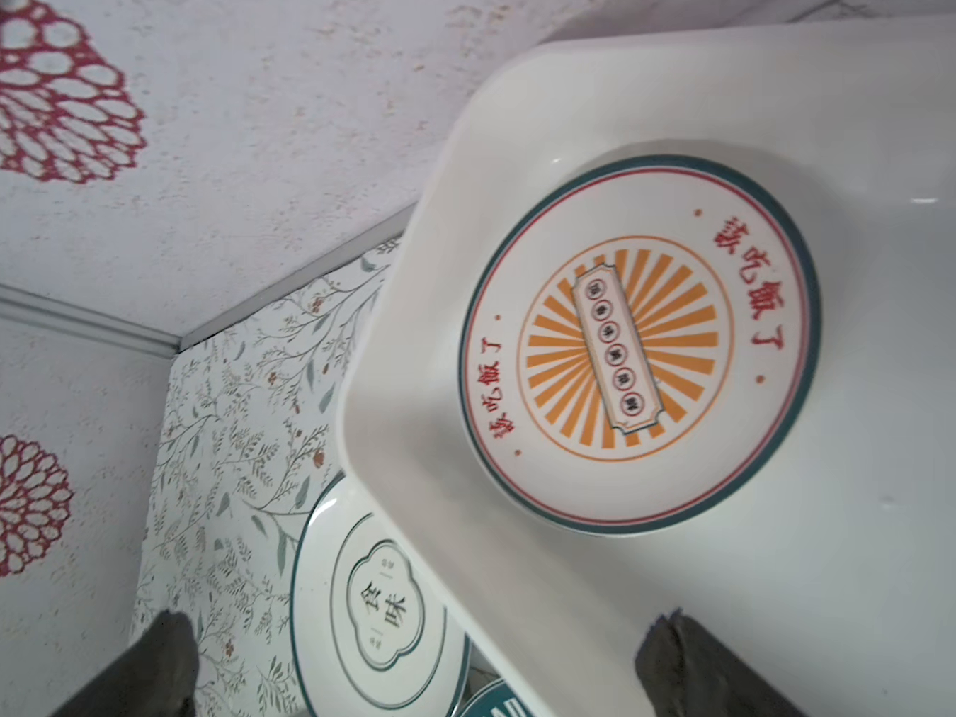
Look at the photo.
(1) Estimate how far the plate seen at (x=641, y=336) sits to the left or right of the gripper tips. Give it in metres. Just the number. Count left as positive.
Solution: -0.104
(2) Along the gripper's pointing direction, how far is the fingertip plane from the plate seen at (x=641, y=336)? Give it in metres. Just the number.
Solution: 0.161
